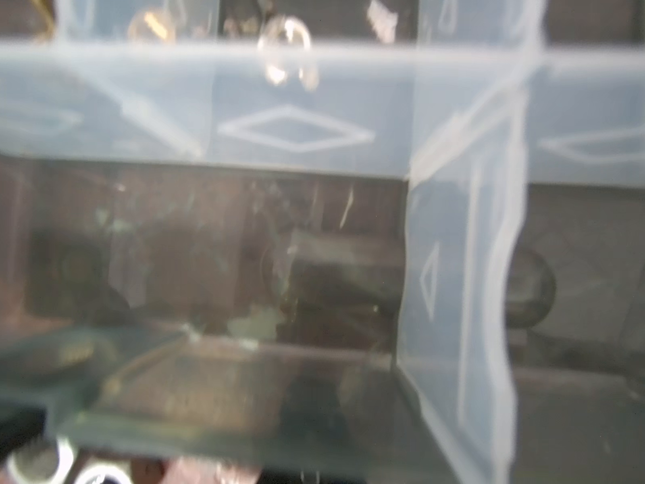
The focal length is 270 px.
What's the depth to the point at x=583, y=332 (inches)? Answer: Around 3.8 inches.
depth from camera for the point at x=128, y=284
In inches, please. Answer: Around 3.9 inches.
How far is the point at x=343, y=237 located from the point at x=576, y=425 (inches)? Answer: Around 3.9 inches.
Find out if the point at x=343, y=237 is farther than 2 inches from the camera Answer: Yep.
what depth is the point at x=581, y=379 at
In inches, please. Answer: Around 3.8 inches.
